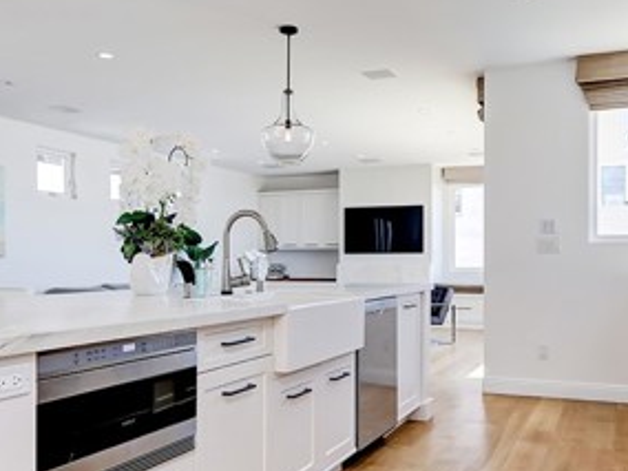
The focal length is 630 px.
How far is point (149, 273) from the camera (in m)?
2.506
